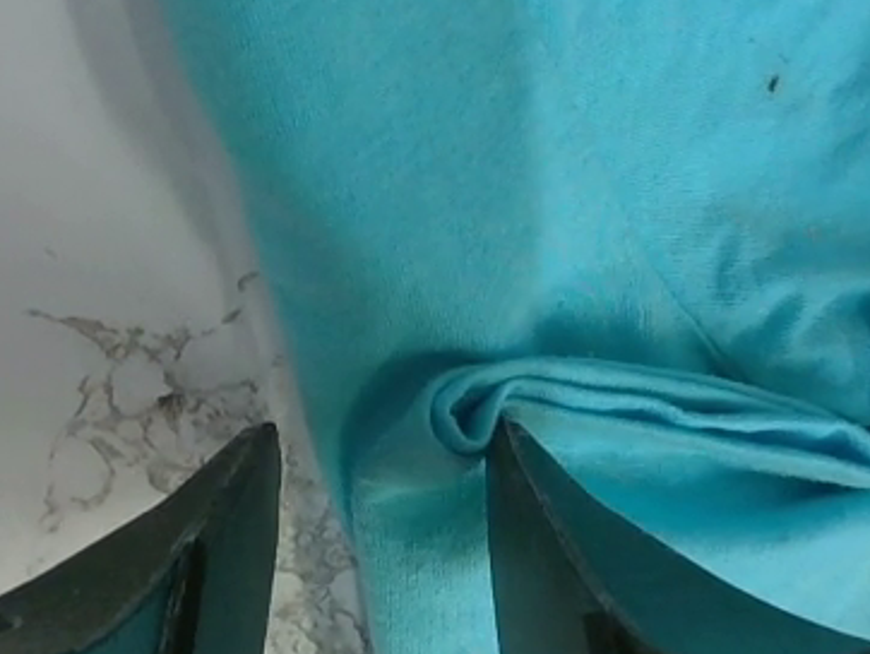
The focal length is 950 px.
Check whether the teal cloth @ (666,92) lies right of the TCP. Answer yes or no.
Yes
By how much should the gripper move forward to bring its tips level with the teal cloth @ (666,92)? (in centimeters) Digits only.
4.1
